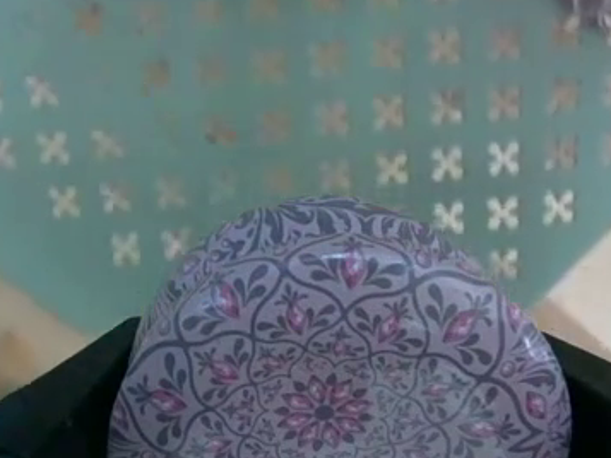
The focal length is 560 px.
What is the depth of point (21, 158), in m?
0.11
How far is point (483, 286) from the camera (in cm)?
6.8
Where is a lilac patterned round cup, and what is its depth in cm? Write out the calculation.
Position in the image: (339, 424)
Edge pixels: (125, 380), (562, 380)
Span in pixels = 562 - 125 = 437 px
Actual span ≈ 5.5 cm
Depth = focal length * actual span / span in pixels = 560 * 5.5 / 437 = 7.0 cm
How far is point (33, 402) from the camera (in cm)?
7.0
